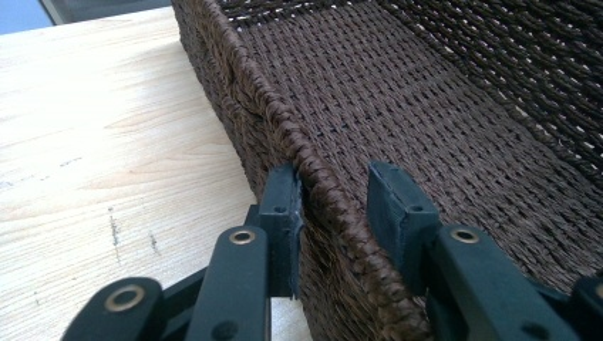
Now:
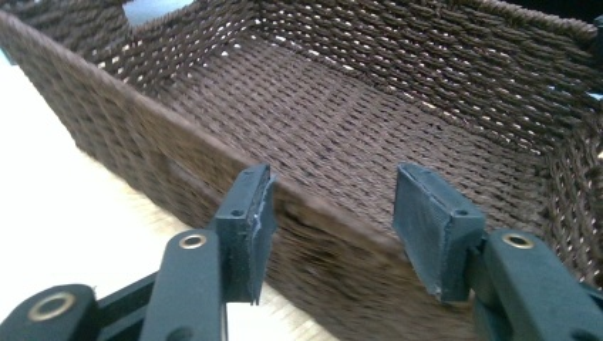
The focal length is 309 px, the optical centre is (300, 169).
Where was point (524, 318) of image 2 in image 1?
on the gripper
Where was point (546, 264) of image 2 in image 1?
on the gripper
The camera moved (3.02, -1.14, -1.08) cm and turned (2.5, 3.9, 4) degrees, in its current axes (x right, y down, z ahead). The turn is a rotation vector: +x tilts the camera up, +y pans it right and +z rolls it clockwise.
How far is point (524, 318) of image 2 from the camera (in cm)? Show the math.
Same point in image 1: it moves with the camera, so can't triangulate
Estimated depth: about 5.3 cm
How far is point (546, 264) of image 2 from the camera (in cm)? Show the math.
Same point in image 1: it moves with the camera, so can't triangulate
Estimated depth: about 6.2 cm
